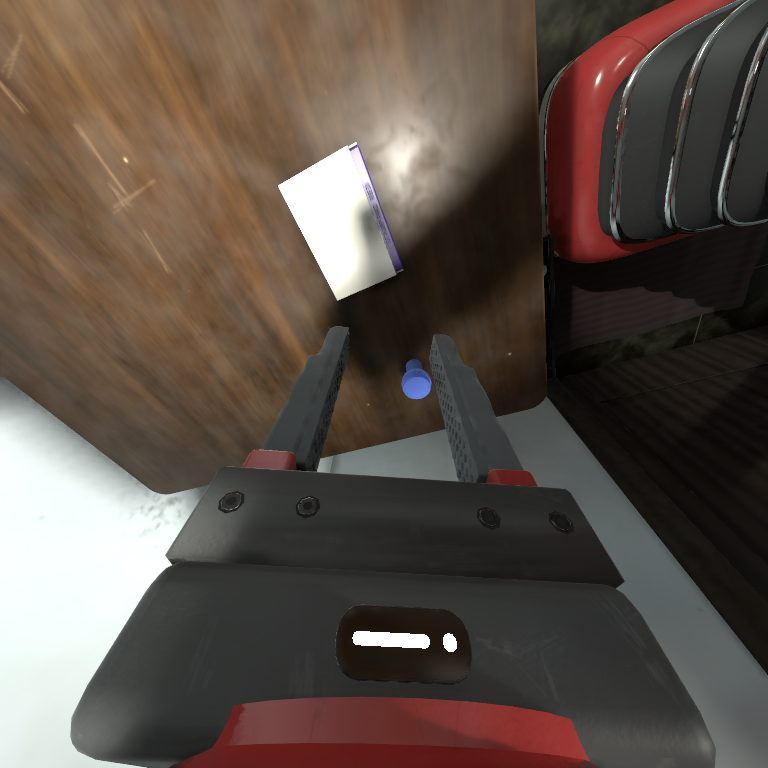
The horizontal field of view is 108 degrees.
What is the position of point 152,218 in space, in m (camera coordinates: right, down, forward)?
(-0.195, -0.139, 0.233)

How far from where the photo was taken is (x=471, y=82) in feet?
0.610

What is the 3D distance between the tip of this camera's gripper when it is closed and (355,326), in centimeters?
12.6

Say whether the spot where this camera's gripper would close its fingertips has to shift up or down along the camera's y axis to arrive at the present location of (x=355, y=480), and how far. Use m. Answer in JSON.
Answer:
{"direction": "down", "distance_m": 0.046}

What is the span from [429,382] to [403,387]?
2.5 cm

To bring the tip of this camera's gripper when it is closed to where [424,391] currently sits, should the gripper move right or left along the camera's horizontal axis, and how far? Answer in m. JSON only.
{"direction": "right", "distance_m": 0.036}

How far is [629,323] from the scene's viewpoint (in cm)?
104.4

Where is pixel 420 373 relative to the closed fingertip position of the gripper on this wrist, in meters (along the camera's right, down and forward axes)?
(0.031, 0.014, 0.101)

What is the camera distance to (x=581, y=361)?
3.752 ft

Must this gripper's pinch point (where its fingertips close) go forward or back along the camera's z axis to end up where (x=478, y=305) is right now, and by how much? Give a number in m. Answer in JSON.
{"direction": "forward", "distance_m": 0.103}

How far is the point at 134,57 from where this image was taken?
0.182 meters

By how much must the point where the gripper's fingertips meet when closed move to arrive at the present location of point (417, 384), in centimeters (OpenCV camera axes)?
(2.9, 2.5, 10.1)

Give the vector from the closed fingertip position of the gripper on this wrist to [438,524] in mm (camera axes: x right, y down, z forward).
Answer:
(7, 52, -111)

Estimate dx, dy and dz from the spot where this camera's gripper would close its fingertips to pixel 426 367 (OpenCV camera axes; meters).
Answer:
(0.044, 0.006, 0.142)

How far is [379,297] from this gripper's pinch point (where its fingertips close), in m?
0.116

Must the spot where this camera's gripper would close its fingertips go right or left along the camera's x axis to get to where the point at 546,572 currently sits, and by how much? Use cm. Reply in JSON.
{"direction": "right", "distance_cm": 2.5}

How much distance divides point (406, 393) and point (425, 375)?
0.084 ft

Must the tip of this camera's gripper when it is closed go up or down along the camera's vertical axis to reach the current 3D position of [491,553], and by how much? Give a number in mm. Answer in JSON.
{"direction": "down", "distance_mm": 56}

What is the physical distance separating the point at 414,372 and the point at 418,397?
0.026m

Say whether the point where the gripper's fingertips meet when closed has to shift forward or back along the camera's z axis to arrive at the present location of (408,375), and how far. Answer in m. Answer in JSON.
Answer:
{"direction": "forward", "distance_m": 0.103}
